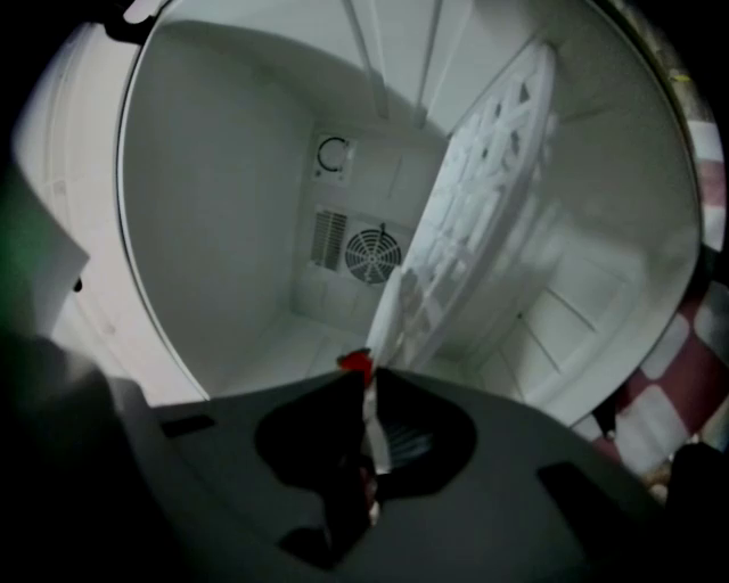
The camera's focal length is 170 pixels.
Operator: What's the spatial distance between the round fan vent near (x=374, y=253) and point (x=435, y=364)? Use a full sentence.
Robot: As the crow flies, the round fan vent near (x=374, y=253) to point (x=435, y=364) is 10.0 inches.
Operator: Along the viewing direction, how far away is the round fan vent near (x=374, y=253)? Use a full sentence.
Robot: The scene depth at the round fan vent near (x=374, y=253) is 9.4 inches.
Operator: Which is nearer in depth, point (x=346, y=155) or point (x=435, y=364)? Use a full sentence.
Robot: In this photo, of point (x=346, y=155) and point (x=435, y=364), the one closer to the camera is point (x=346, y=155).
